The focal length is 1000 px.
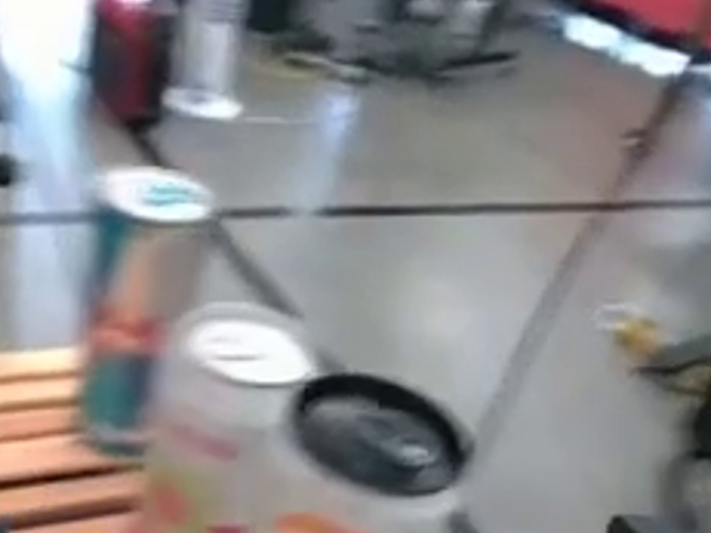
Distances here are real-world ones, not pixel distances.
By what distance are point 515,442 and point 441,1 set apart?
3292mm

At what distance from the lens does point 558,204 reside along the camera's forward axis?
3.792m

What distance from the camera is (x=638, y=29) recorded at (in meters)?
5.487

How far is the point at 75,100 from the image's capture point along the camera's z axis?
3.596m

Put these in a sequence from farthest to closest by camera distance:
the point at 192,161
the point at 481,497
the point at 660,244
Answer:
1. the point at 660,244
2. the point at 192,161
3. the point at 481,497

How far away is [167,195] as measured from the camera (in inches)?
17.52

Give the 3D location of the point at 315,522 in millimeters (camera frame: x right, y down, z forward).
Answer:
(-12, 71, 274)

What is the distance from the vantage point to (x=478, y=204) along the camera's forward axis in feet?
11.865

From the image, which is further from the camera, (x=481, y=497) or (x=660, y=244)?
(x=660, y=244)

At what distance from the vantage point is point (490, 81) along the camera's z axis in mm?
4940

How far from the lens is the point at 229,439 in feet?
1.183

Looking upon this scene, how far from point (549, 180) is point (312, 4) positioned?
1645 millimetres

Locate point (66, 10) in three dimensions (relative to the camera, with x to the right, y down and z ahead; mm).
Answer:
(-1246, -1088, 4280)

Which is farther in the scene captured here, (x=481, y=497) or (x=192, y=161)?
(x=192, y=161)

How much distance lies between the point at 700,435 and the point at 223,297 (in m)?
1.227

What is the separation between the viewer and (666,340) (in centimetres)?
302.7

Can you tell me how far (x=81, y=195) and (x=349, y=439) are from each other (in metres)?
2.780

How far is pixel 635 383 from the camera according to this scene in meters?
2.781

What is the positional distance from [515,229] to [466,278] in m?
0.471

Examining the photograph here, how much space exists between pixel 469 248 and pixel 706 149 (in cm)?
199.8

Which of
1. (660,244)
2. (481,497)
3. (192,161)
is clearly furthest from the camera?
(660,244)

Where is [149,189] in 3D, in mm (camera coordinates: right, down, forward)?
(-93, -34, 446)
